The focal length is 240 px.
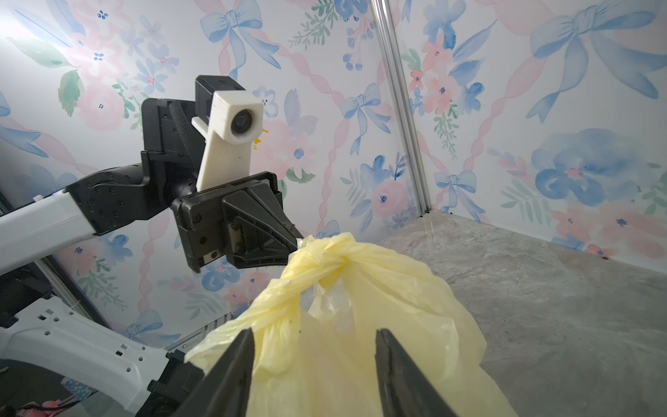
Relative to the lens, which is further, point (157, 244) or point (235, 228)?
point (157, 244)

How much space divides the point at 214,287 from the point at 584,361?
2.432ft

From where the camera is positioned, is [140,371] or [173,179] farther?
[140,371]

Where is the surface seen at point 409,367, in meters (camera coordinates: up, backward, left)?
(-0.045, -0.072, -0.023)

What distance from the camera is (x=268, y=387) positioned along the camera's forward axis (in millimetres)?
114

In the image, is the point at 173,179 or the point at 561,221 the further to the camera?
the point at 561,221

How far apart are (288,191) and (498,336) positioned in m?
0.54

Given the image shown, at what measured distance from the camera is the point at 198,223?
181 millimetres

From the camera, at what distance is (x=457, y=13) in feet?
1.74

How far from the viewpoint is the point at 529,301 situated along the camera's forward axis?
16.96 inches

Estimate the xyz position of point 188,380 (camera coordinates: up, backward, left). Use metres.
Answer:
(-0.250, -0.351, 0.227)

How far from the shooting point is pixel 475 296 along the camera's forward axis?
0.47m

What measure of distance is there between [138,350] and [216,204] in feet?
1.04

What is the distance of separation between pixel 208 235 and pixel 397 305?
158mm

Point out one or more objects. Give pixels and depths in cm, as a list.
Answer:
- knot [323, 256]: 14.4 cm

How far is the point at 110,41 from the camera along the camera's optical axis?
44.8 centimetres

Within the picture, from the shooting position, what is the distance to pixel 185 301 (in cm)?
62.5

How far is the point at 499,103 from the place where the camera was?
53.3 centimetres
